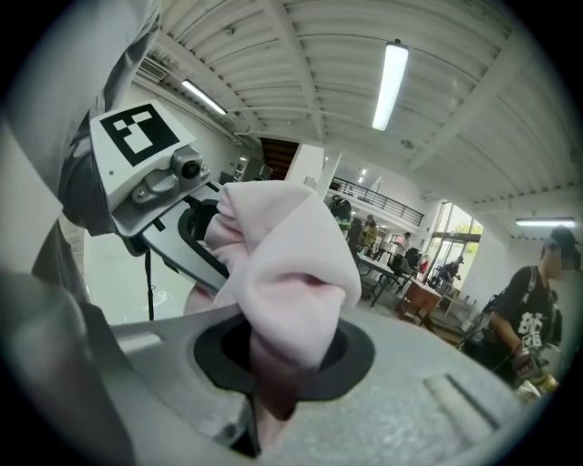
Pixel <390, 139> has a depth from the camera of 1.80 meters.
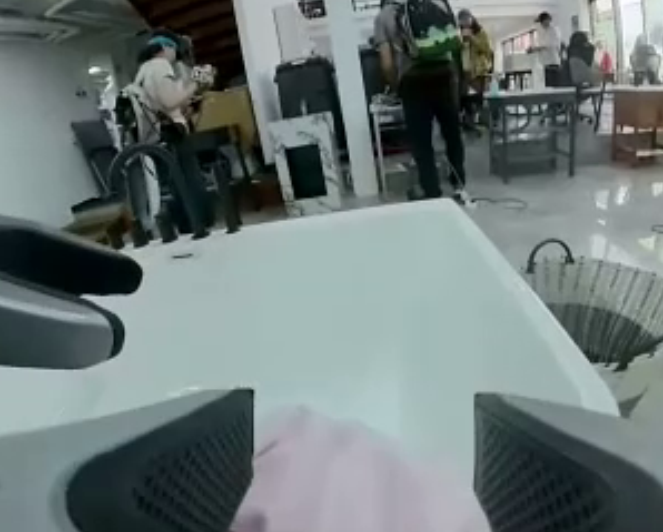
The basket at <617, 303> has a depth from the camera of 0.68 meters.
